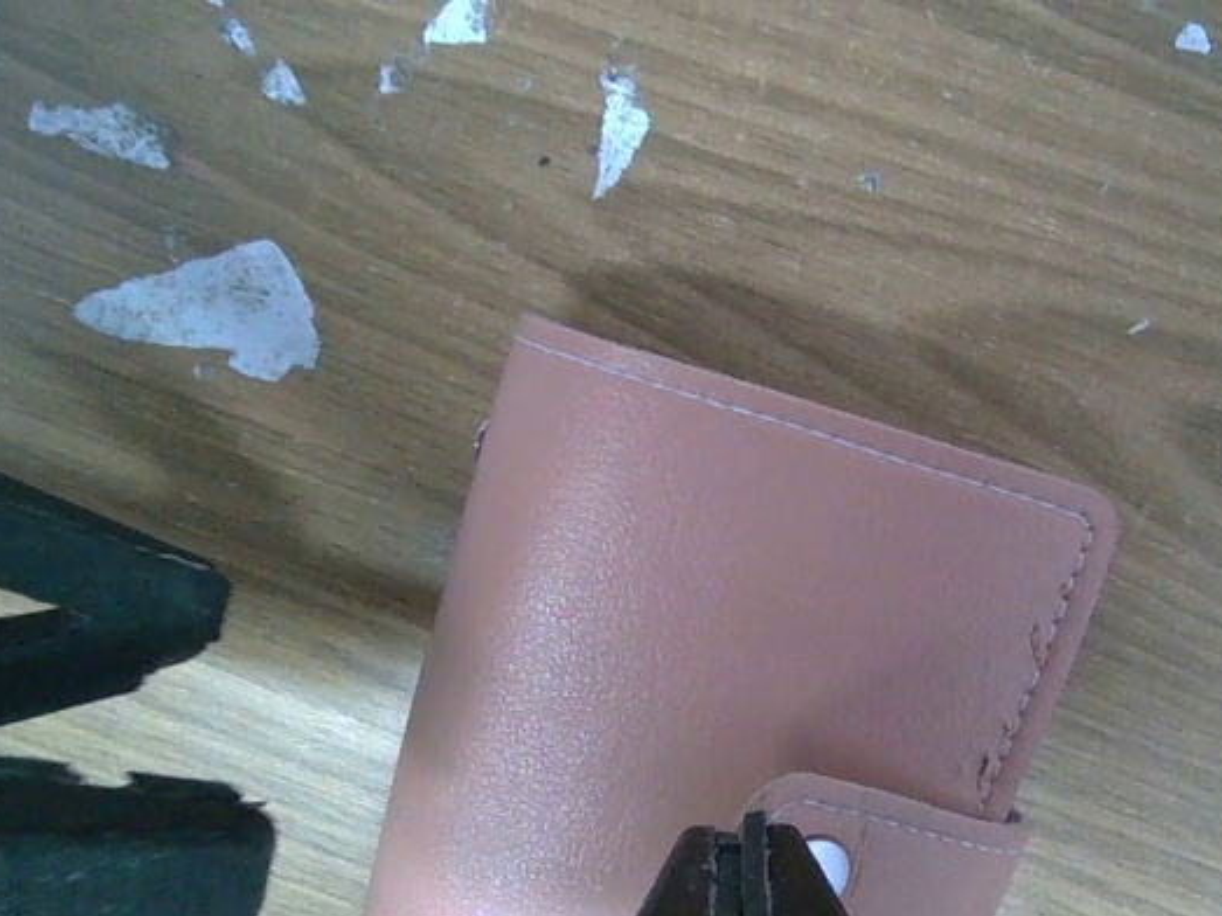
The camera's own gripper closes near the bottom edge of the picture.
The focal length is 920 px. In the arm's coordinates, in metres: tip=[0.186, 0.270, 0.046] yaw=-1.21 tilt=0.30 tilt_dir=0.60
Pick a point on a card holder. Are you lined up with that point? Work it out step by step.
Card holder: pixel (730, 597)
Going straight down, the gripper lands at: (750, 820)
Gap right in the picture ~ -0.001 m
Gap up in the picture ~ 0.027 m
Picture right, in the arm's axes = (cos(yaw), sin(yaw)) = (cos(-1.21), sin(-1.21)) = (0.353, -0.936)
Picture up, in the arm's axes = (-sin(yaw), cos(yaw)) = (0.936, 0.353)
Move = gap right * picture right + gap up * picture up = -0.001 * (0.353, -0.936) + 0.027 * (0.936, 0.353) = (0.025, 0.010) m
Target = tip + move = (0.186, 0.270) + (0.025, 0.010) = (0.211, 0.280) m
Length of the move = sqrt(0.025**2 + 0.010**2) = 0.027 m
Lined up (within 0.02 m)? 0.027 >= 0.02, so no
